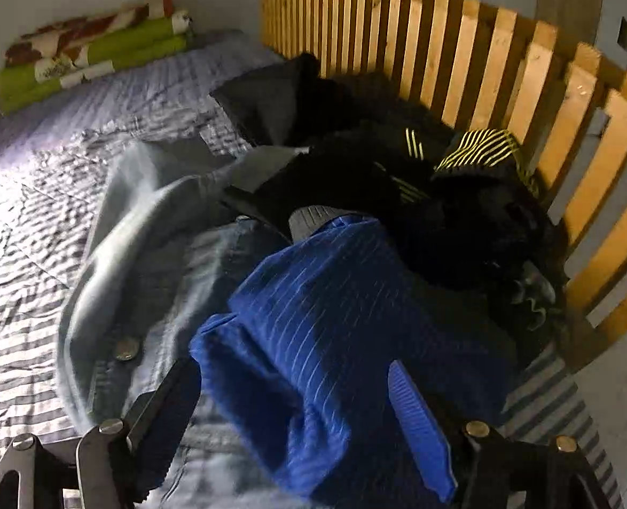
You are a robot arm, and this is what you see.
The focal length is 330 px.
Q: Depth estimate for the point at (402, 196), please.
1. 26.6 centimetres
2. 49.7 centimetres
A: 1
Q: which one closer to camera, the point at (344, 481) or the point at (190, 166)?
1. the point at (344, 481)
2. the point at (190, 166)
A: 1
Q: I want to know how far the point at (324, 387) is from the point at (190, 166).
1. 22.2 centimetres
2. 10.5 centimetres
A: 1
